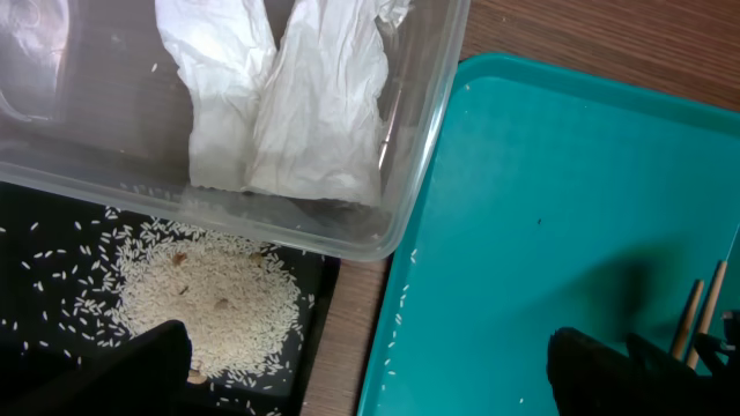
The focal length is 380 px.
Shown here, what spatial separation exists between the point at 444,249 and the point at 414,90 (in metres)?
0.12

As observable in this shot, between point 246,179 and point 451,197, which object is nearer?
point 246,179

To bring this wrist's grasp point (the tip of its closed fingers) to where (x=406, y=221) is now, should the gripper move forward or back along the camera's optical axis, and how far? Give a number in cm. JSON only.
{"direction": "forward", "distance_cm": 10.1}

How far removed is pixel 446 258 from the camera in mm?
304

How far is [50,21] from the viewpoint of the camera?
255 mm

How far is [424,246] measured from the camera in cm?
30.2

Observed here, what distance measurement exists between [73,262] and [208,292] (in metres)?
0.10

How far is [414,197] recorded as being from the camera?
0.637 feet

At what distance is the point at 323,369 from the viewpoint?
313mm

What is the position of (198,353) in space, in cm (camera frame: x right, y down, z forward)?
(-13.8, 11.5, 29.9)

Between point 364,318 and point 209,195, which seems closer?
point 209,195

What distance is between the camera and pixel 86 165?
0.26m

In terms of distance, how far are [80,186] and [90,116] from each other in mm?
114

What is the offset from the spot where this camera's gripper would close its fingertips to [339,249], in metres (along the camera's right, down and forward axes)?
(-0.016, -0.013, 0.103)

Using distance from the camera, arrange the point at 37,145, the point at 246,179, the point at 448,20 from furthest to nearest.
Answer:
the point at 37,145 > the point at 246,179 > the point at 448,20

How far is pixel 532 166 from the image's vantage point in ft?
0.98

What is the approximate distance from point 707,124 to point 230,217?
366 millimetres

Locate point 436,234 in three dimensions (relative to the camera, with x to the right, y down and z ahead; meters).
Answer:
(0.052, 0.020, 0.301)

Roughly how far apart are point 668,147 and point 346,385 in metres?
0.33

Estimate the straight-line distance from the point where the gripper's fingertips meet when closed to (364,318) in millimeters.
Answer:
222

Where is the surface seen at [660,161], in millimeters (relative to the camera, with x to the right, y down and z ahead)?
(236, -39, 303)

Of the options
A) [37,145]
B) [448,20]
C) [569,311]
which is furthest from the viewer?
[569,311]

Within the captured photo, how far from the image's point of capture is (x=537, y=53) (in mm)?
288

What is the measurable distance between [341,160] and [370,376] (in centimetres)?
18.1

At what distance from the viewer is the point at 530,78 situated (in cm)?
28.4

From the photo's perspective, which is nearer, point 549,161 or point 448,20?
point 448,20

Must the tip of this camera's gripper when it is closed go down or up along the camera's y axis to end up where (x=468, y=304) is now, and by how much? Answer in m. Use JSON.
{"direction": "down", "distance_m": 0.045}
